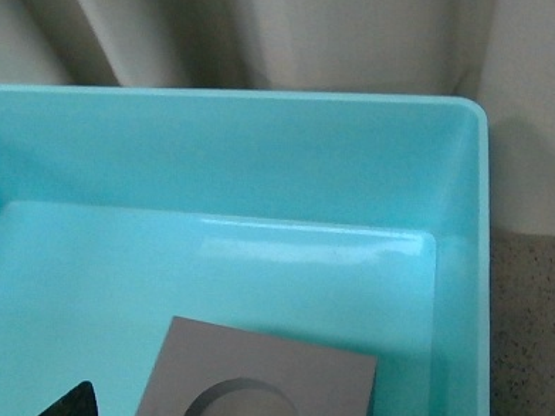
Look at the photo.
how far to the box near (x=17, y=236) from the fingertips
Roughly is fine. 13 in
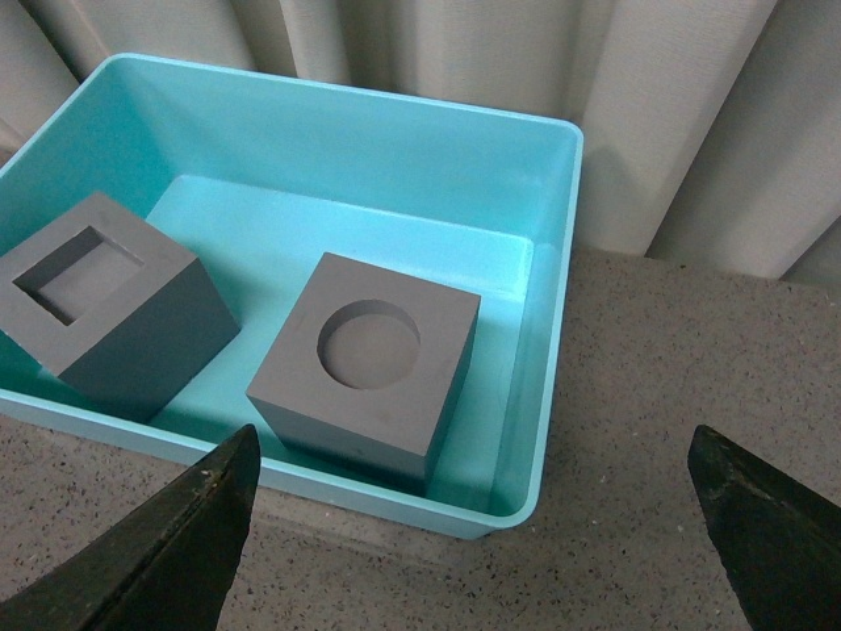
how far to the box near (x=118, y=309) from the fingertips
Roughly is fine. 9 in
